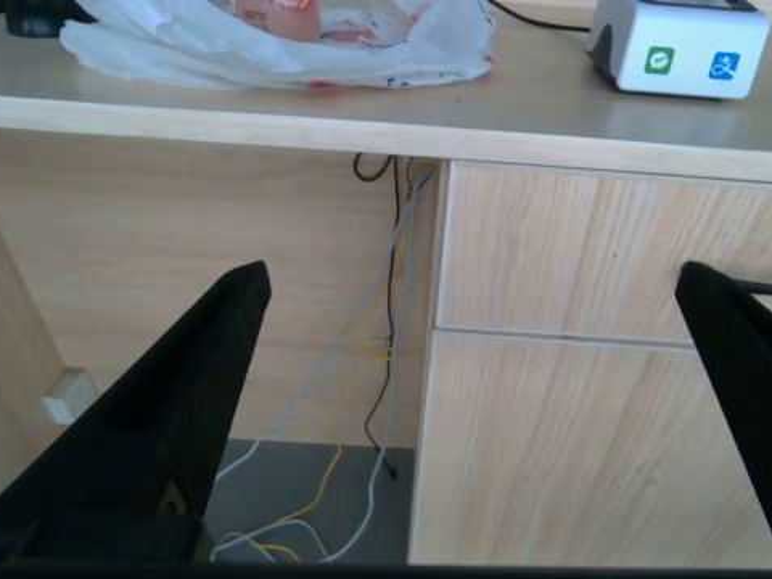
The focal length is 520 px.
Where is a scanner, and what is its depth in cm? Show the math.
Position in the image: (681, 45)
Opposite edges: (587, 49), (764, 49)
Apparent size = 764 - 587 = 177 px
Physical size ~ 12.9 cm
Depth = focal length * physical size / apparent size = 520 * 12.9 / 177 = 37.9 cm
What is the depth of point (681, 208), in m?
0.329
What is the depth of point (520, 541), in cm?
57.1
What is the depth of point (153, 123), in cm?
31.6
